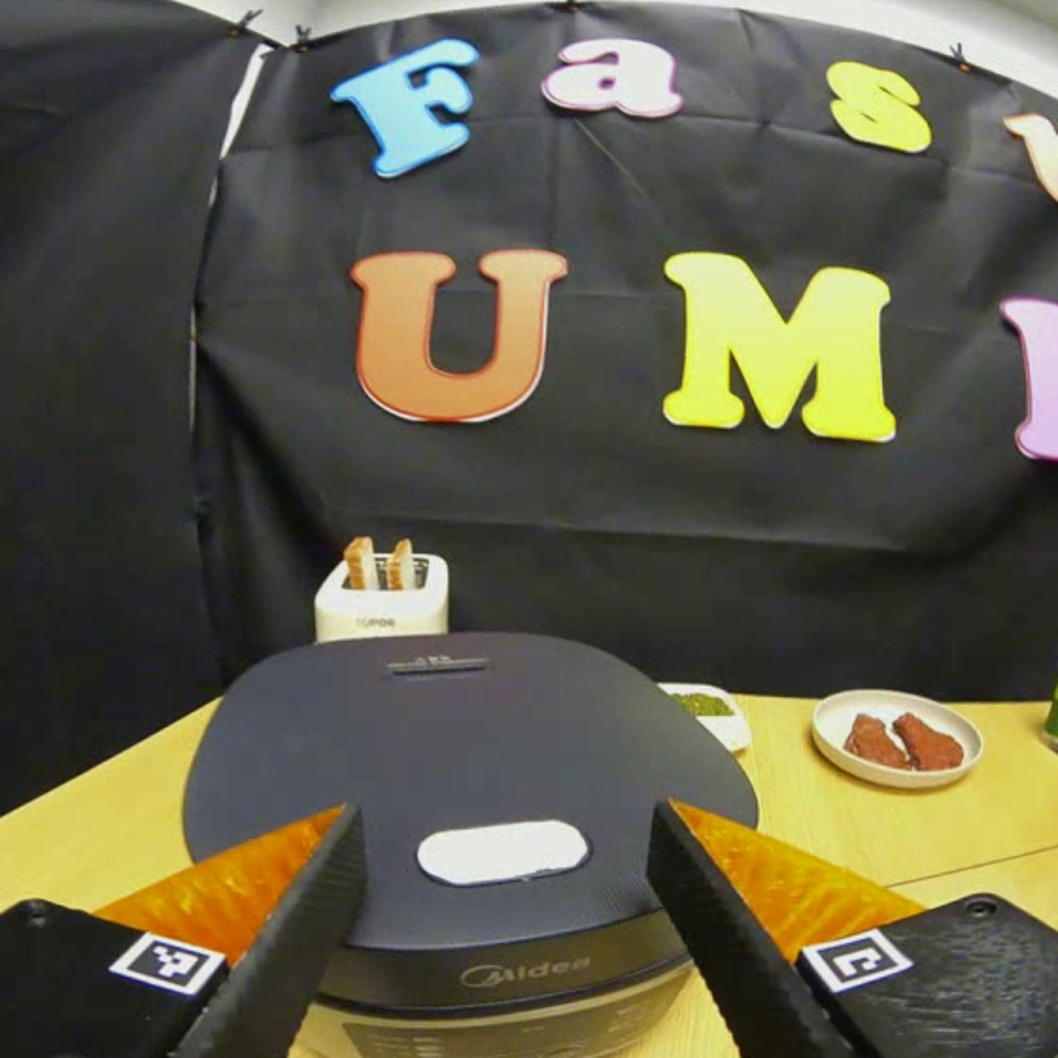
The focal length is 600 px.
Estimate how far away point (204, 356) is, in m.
0.81
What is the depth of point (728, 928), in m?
0.09
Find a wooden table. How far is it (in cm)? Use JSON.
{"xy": [983, 826], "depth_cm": 32.8}
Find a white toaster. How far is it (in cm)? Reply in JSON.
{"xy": [382, 609], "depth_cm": 51.0}
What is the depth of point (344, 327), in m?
0.79
